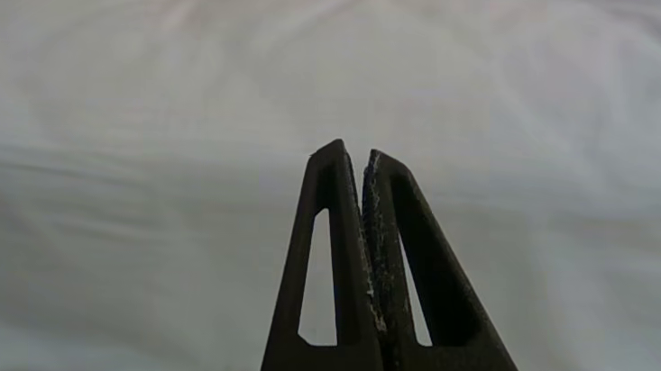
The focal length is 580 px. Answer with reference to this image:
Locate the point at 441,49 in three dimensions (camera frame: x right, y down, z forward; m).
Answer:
(0.064, -0.078, 0.341)

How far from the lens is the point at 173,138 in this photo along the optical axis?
0.322 m

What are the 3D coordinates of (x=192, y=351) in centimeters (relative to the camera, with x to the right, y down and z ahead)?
(-9.9, 11.9, 41.2)

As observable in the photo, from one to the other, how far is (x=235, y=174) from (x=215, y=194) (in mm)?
18

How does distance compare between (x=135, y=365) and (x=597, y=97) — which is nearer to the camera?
(x=597, y=97)

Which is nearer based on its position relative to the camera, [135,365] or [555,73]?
[555,73]

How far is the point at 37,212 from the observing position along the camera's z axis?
1.115 feet

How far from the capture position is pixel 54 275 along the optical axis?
36.7 centimetres

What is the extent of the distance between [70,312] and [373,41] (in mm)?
269

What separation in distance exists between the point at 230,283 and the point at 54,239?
109 mm

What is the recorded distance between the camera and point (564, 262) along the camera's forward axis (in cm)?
33.1

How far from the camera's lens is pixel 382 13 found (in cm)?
36.3

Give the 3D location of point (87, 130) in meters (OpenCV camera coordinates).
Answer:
(-0.137, -0.031, 0.325)

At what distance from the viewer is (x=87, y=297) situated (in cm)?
37.9

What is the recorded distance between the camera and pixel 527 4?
381 mm

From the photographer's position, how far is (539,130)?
0.316 metres

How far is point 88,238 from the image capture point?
346mm

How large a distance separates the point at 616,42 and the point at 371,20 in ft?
0.483

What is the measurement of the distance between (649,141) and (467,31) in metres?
0.118

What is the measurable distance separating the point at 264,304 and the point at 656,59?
27.7 centimetres
